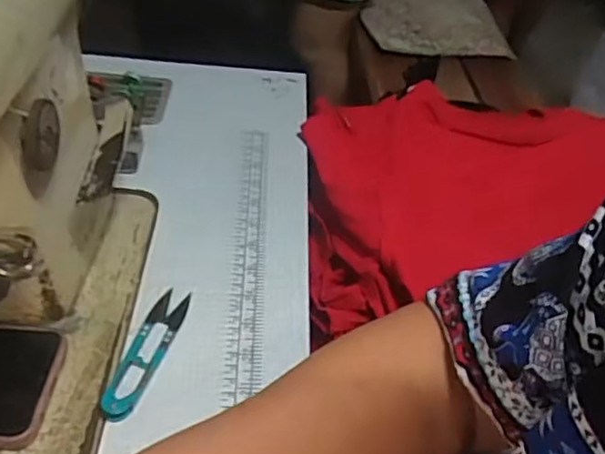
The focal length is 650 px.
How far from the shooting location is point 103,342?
410 mm

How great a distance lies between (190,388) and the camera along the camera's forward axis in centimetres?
38.8

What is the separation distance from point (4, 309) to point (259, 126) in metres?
0.287

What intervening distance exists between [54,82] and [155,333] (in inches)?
6.49

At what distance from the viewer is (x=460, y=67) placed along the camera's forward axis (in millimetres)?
1255

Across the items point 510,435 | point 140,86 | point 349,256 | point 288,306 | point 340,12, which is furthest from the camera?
point 340,12

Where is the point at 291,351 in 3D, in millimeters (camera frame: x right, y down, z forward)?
(-7, 79, 414)

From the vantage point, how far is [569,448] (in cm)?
27.1

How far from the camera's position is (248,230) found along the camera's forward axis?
0.499 meters

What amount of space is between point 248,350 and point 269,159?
212mm

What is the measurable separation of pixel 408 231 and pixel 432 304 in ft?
0.786

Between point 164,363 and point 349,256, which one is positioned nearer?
point 164,363

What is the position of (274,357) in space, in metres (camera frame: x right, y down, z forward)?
(-0.018, 0.082, 0.411)

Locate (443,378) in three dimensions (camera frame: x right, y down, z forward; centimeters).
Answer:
(7.3, 7.9, 33.6)

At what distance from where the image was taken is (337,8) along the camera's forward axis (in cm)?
129.8

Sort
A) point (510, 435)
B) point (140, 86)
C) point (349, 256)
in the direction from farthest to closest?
point (140, 86) > point (349, 256) > point (510, 435)

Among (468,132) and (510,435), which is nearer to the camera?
(510,435)

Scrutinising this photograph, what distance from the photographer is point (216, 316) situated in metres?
0.433

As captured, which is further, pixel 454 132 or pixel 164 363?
pixel 454 132

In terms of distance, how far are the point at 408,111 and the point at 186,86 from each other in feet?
0.739

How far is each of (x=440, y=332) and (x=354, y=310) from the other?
0.217 meters

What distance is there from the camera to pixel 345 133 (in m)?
0.612

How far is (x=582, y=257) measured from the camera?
29.0cm
